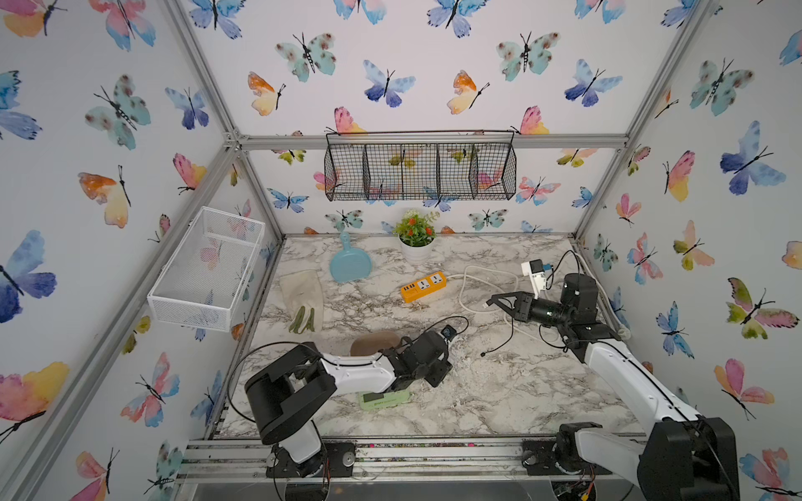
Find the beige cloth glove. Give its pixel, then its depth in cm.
(300, 289), 106.4 cm
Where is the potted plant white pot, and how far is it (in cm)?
(415, 255), 110.3 cm
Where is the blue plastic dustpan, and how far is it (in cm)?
(348, 264), 113.1 cm
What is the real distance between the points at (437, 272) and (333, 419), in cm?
56.0
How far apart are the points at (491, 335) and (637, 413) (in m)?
0.494
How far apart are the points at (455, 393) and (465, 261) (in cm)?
47.3
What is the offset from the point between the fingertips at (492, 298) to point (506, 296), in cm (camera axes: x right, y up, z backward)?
2.9, 0.8, 2.6
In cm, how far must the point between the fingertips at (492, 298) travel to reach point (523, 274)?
9.6
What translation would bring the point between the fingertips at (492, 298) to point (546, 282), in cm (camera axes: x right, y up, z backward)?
11.1, 4.2, 5.4
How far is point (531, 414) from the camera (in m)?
0.825
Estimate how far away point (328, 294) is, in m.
1.059
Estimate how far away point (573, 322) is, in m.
0.647
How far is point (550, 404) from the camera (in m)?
0.840
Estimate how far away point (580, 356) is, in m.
0.604
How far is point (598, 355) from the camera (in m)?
0.565
